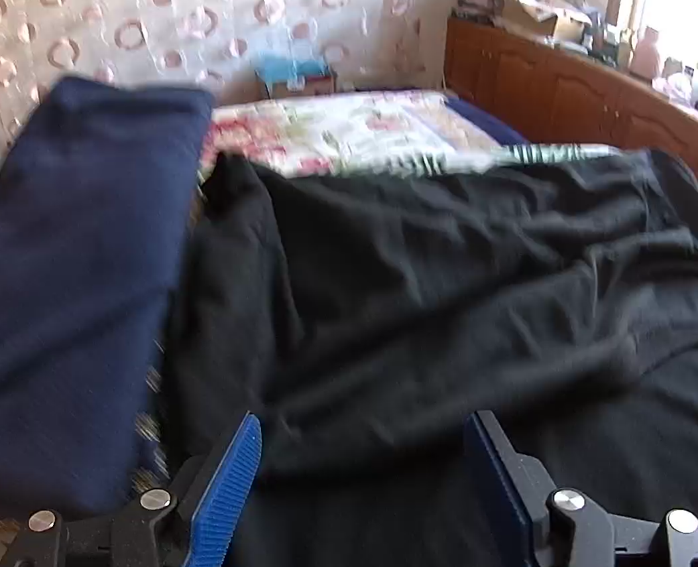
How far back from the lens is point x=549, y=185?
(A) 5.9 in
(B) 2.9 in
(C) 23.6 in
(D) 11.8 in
D

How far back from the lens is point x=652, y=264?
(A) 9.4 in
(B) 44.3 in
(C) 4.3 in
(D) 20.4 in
A

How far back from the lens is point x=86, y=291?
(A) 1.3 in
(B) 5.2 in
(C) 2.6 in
B

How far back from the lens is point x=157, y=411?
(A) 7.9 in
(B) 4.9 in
B

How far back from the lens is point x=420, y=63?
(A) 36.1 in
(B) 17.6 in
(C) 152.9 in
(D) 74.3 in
D

